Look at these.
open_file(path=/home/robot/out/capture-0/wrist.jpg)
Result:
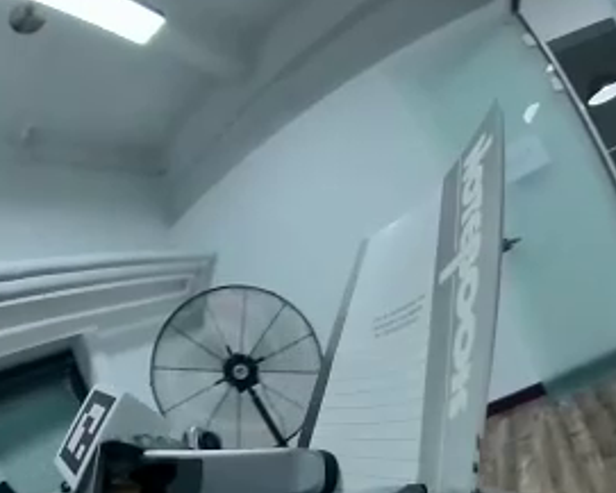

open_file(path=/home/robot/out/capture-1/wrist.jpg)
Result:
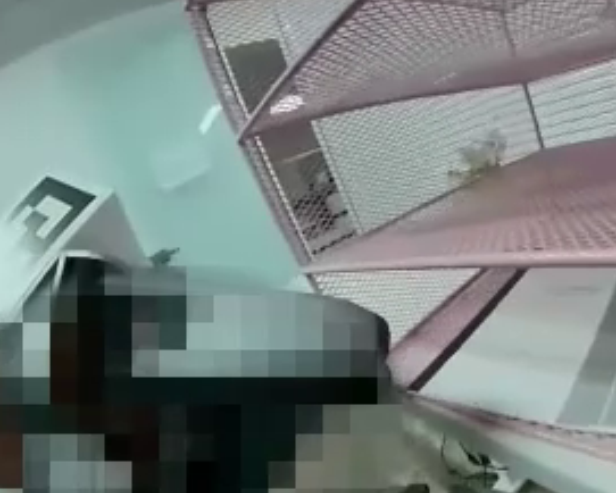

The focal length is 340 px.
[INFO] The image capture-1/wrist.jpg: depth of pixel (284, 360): 0.11 meters
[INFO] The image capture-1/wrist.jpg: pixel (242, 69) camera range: 2.25 meters
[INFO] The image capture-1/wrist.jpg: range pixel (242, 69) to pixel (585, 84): 2.16 meters
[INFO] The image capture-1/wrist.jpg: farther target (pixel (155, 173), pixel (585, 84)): pixel (155, 173)
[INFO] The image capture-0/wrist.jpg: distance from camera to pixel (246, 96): 2.84 meters
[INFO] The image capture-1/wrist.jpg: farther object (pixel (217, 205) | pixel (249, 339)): pixel (217, 205)
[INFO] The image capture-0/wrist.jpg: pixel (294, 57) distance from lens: 2.62 meters
